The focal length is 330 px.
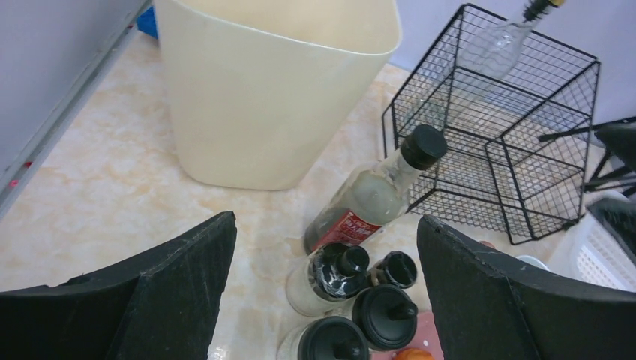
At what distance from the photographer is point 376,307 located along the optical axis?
1.035 ft

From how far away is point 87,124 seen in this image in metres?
0.42

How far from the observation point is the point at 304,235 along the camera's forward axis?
43.9 centimetres

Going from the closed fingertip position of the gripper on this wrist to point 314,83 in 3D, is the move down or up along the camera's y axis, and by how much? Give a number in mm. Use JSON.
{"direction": "up", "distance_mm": 99}

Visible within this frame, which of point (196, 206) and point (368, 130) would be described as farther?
point (368, 130)

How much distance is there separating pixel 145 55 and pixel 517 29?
536 millimetres

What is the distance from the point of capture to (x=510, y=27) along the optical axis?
15.95 inches

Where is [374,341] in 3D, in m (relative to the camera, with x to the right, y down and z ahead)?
(0.049, 0.153, 0.305)

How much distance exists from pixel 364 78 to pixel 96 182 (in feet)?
1.12

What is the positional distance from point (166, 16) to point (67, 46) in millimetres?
352

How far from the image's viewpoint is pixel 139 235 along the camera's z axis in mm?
378

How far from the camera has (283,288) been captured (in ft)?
1.33

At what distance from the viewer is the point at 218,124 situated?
1.020ft

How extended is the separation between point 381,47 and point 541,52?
58.6 centimetres

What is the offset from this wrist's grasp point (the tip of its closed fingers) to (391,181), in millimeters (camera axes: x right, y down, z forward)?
(60, -18, 133)

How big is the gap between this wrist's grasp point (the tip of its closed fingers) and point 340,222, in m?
0.19

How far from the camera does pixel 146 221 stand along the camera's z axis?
38.8 cm

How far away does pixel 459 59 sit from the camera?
1.445ft

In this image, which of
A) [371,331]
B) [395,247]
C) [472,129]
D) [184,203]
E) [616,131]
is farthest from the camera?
[472,129]

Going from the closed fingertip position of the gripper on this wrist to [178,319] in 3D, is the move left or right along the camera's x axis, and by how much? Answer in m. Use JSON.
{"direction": "left", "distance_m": 0.042}

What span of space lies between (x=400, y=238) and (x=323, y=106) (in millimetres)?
281

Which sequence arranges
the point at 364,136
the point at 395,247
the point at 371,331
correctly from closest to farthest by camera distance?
1. the point at 371,331
2. the point at 395,247
3. the point at 364,136

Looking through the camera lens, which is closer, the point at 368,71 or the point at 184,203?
the point at 368,71

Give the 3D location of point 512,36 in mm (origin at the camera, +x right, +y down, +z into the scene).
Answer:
(241, -183, 408)

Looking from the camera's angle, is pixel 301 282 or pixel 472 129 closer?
pixel 301 282

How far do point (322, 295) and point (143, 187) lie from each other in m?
0.26

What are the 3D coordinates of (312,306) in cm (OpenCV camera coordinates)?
(-1.2, 13.7, 35.1)
